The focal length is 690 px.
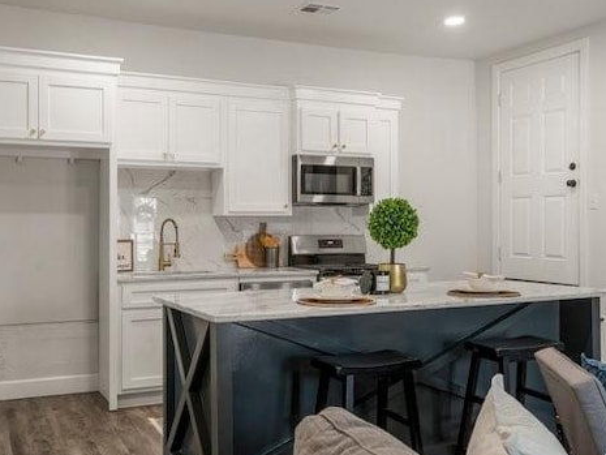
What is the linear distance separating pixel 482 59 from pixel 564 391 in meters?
5.36

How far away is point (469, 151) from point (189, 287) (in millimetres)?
3311

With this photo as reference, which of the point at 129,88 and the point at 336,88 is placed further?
the point at 336,88

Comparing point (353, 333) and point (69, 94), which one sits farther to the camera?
point (69, 94)

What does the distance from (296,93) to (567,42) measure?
7.62ft

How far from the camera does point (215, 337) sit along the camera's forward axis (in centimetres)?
280

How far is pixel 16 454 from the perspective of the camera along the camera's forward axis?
3.86 meters

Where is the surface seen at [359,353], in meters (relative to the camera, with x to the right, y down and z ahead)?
(0.26, 0.59, 3.25)

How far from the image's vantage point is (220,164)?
211 inches

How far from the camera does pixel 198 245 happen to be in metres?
5.63

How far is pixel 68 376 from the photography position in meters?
5.22

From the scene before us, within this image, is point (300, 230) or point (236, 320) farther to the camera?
point (300, 230)

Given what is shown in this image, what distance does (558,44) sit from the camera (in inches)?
232

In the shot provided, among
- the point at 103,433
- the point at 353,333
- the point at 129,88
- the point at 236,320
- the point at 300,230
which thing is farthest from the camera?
the point at 300,230

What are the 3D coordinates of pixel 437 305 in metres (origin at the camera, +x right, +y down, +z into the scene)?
(0.63, 0.36, 3.24)

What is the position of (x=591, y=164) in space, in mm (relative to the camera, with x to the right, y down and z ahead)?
(2325, -506, 5625)

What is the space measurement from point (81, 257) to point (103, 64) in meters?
1.50

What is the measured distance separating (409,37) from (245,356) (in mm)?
3782

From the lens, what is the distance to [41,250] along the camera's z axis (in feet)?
17.0

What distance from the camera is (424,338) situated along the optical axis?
11.7 feet

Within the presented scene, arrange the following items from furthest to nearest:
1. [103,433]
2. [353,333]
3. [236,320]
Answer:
[103,433]
[353,333]
[236,320]

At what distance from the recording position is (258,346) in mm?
3149

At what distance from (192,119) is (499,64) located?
10.1 feet
